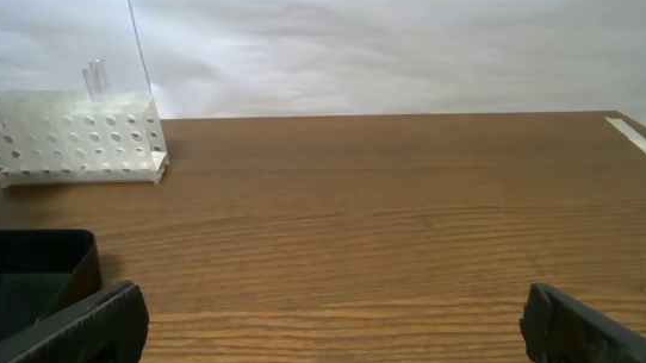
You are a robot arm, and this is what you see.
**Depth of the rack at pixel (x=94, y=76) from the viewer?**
Approximately 433mm

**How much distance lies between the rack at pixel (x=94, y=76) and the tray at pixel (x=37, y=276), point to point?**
Approximately 219mm

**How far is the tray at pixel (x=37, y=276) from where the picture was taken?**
Approximately 337mm

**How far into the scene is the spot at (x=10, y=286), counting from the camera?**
Approximately 328mm

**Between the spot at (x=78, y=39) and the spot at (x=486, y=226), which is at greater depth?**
The spot at (x=78, y=39)

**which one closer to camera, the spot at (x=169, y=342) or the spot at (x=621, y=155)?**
The spot at (x=169, y=342)

